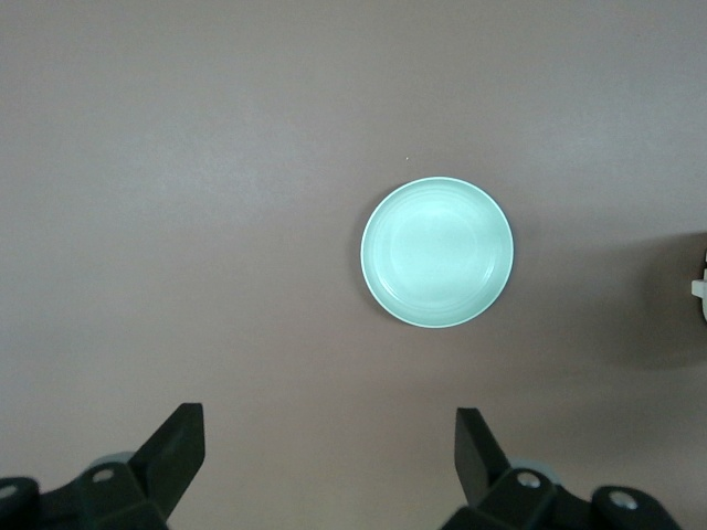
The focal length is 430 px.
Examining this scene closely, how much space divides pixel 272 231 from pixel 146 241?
166 millimetres

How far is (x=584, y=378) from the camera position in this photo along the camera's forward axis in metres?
0.552

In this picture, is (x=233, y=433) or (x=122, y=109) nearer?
(x=122, y=109)

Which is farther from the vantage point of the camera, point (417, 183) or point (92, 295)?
point (92, 295)

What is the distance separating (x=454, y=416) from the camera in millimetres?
598

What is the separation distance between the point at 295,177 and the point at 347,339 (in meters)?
0.218

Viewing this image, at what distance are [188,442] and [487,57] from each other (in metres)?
0.529

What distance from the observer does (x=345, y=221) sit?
1.784 feet

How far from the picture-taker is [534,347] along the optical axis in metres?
0.551

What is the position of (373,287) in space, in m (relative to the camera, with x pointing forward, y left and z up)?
(0.537, -0.022, -0.021)

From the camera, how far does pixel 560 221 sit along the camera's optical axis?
0.529m

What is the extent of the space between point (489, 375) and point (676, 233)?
28.8cm

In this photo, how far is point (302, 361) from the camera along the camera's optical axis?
0.567 metres

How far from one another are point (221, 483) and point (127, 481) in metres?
0.569

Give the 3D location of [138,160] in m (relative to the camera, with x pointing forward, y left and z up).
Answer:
(0.540, 0.276, 0.140)

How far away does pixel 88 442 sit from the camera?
59.5 centimetres

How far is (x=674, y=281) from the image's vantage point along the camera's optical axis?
53.3cm

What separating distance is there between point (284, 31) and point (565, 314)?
1.616 ft

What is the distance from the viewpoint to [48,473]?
0.613 meters

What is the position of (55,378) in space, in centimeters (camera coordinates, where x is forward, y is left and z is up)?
(58.3, 41.2, -14.7)
